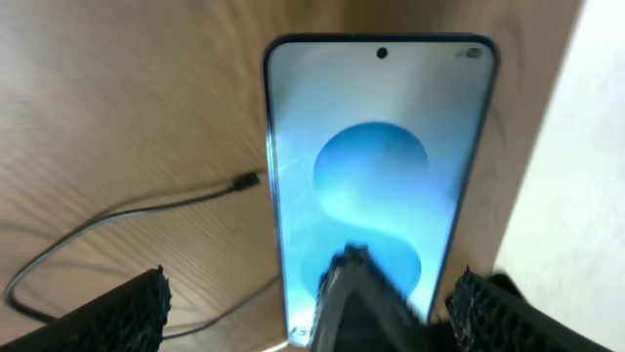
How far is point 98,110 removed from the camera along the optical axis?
0.669 feet

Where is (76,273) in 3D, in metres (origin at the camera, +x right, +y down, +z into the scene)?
(-0.216, 0.088, 0.284)

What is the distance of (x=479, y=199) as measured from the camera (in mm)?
541

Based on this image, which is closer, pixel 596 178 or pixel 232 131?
pixel 232 131

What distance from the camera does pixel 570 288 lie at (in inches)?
23.52

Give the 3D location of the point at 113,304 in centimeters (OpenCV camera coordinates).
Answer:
(-4.5, 2.9, 7.0)

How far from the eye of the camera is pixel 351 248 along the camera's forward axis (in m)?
0.148

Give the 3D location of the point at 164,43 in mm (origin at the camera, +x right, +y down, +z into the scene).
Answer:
(-93, -82, 195)

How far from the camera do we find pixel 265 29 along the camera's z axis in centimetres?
21.4

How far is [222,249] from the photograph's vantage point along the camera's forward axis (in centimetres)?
34.6

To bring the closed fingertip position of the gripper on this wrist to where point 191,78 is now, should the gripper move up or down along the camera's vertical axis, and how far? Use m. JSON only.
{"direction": "up", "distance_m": 0.100}

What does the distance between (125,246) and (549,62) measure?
49.7 cm

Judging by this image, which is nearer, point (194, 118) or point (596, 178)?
point (194, 118)

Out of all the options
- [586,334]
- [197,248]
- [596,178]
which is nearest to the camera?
[197,248]

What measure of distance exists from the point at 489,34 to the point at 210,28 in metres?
0.258

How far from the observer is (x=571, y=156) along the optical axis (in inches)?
17.43

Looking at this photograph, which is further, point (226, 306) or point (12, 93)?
point (226, 306)

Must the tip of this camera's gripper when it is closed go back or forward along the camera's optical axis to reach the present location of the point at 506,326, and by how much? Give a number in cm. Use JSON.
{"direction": "back", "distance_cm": 2.4}

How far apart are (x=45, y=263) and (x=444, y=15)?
396 millimetres

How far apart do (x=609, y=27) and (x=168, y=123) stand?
42.9 cm

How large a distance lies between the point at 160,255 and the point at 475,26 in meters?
0.370

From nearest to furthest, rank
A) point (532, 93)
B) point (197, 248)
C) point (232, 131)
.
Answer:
1. point (232, 131)
2. point (197, 248)
3. point (532, 93)

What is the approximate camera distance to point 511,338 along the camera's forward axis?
2.74 inches

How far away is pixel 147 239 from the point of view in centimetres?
29.2

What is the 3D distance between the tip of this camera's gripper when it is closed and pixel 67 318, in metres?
0.059

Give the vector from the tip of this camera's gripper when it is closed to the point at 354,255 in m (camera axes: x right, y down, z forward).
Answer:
(0.019, 0.003, 0.050)

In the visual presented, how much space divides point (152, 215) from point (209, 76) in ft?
0.450
